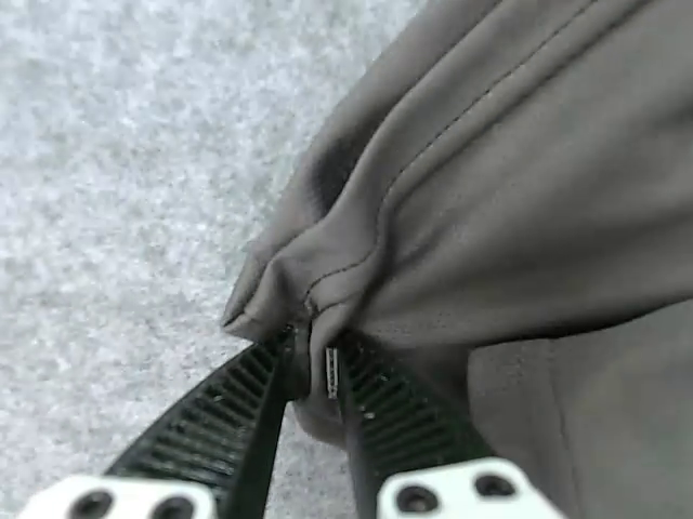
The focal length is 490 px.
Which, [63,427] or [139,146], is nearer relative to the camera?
[139,146]

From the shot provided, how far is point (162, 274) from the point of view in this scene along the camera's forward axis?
0.112 meters

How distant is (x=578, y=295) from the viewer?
4.35 inches

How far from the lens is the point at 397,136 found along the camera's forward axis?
0.097 meters

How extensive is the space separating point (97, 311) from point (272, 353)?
0.136 ft

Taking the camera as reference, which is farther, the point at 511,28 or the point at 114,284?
the point at 114,284

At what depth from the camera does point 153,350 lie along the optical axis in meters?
0.118

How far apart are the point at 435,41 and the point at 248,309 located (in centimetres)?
6.8

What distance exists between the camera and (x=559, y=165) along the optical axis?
0.098m

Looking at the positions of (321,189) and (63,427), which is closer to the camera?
(321,189)

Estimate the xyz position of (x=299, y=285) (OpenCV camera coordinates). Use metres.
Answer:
(-0.008, 0.007, 0.110)

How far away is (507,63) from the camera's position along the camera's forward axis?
0.308ft

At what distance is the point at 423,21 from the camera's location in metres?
0.092

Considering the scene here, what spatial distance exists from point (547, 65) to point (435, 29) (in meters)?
0.022

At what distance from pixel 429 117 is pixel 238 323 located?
0.203ft

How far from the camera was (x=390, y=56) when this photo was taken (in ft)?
0.308

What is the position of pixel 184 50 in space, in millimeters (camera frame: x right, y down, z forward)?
(-29, -40, 96)

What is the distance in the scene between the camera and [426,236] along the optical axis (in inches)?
4.17

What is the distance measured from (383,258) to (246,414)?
4.3 cm

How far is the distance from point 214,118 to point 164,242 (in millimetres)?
30

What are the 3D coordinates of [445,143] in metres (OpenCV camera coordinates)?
(0.022, -0.022, 0.099)
